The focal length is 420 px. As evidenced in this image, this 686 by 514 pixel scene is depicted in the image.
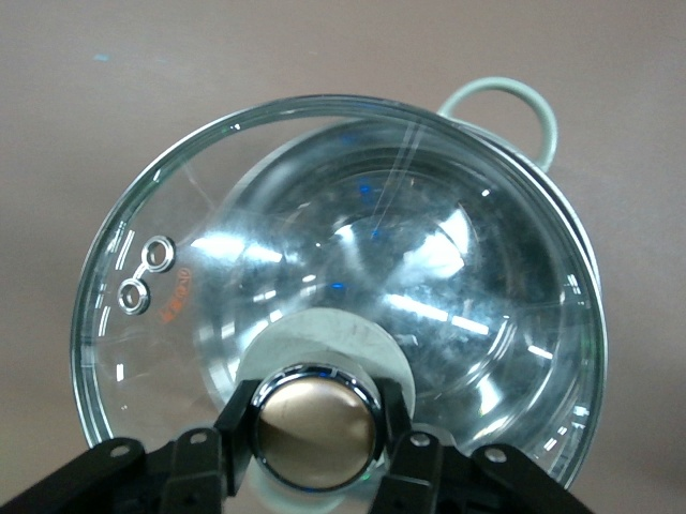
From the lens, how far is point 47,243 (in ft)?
1.303

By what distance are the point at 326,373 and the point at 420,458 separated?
40mm

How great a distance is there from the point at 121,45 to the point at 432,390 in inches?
15.32

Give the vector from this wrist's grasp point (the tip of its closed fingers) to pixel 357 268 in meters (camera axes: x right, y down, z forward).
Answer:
(0.015, -0.059, 0.024)

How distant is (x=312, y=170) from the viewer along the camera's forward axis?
180 millimetres

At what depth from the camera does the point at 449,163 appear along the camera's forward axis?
0.176 meters

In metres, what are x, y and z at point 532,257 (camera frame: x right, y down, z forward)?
(0.080, -0.002, 0.179)

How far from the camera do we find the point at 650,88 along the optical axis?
340mm

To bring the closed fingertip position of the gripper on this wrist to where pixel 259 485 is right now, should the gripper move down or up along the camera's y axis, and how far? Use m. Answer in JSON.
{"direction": "down", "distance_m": 0.022}

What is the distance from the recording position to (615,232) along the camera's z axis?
1.174 feet

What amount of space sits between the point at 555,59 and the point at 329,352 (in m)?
0.331

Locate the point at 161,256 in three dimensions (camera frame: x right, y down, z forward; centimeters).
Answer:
(-8.3, -0.2, 18.6)

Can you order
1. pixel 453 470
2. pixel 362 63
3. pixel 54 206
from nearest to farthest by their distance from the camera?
pixel 453 470
pixel 362 63
pixel 54 206

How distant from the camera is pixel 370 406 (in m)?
0.131

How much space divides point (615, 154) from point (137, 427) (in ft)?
1.309

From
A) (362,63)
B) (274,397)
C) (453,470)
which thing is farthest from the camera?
(362,63)

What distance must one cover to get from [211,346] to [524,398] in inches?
5.65

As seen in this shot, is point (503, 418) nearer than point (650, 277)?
Yes

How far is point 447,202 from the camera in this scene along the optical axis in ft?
0.596

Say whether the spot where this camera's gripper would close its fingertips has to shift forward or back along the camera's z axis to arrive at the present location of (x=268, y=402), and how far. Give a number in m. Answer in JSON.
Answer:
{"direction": "back", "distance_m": 0.034}

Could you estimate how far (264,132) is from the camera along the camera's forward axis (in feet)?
0.584

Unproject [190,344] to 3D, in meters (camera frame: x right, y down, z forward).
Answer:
(-0.073, 0.039, 0.193)

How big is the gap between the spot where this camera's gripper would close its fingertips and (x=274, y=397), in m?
0.041

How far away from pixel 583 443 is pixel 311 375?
0.130 metres

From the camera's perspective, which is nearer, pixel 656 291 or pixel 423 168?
pixel 423 168

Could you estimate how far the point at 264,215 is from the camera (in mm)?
182

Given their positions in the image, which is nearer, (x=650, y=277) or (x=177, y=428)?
(x=177, y=428)
